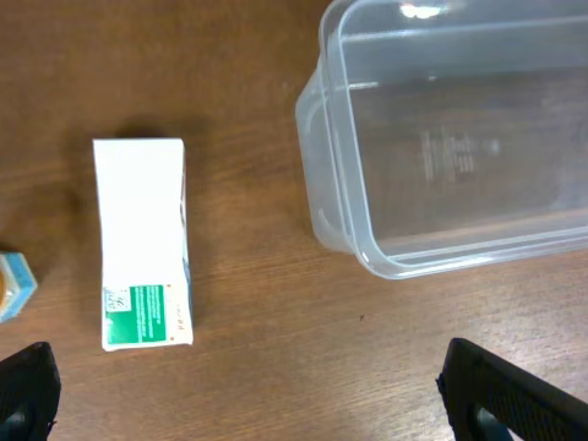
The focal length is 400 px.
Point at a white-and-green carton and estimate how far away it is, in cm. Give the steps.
Pixel: (139, 164)
Opposite edges: (139, 139), (147, 346)
Apparent span = √((147 - 139)² + (346 - 139)²) = 207 px
Real span ≈ 11.8 cm
Distance from the camera = focal length · real span / apparent span = 400 · 11.8 / 207 = 22.8 cm
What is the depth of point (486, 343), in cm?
28.9
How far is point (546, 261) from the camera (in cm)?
30.1
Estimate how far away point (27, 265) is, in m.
0.244
